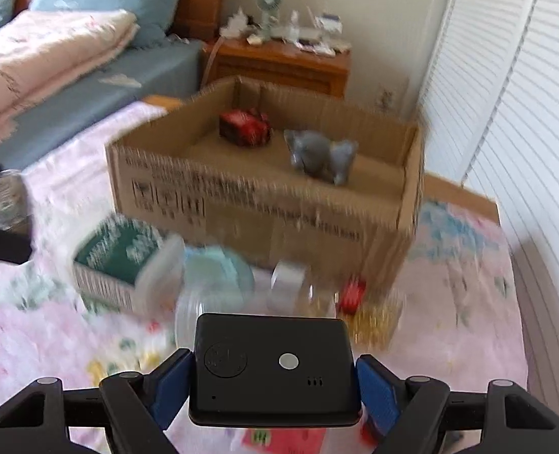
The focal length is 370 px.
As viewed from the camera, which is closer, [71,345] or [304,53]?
[71,345]

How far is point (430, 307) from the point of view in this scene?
29.8 cm

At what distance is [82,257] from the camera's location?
0.24m

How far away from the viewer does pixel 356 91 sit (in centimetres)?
152.7

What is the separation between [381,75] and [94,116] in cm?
117.8

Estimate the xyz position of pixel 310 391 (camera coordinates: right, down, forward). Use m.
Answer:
(0.010, 0.054, 0.116)

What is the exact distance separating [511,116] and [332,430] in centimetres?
67.6

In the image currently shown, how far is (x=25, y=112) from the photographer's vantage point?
0.69 metres

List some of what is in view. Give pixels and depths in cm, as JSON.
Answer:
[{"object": "white cylinder", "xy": [287, 287], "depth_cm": 25.1}, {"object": "box", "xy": [269, 208], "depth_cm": 26.8}, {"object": "elephant", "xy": [322, 155], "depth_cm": 38.2}, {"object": "pale round lid", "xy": [216, 274], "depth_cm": 27.0}, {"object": "red toy", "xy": [246, 127], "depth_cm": 42.4}]

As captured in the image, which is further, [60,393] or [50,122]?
[50,122]

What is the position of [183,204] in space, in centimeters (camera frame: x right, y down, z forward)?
(-7.5, -1.8, 29.2)

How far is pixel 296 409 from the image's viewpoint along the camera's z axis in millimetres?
111

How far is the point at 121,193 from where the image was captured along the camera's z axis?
1.013ft

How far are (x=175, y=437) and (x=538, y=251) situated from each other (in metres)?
0.53

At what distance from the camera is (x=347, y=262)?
0.27 meters

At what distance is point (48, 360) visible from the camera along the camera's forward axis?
21.3cm

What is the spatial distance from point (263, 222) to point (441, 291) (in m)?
0.17

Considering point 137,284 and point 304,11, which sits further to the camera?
point 304,11
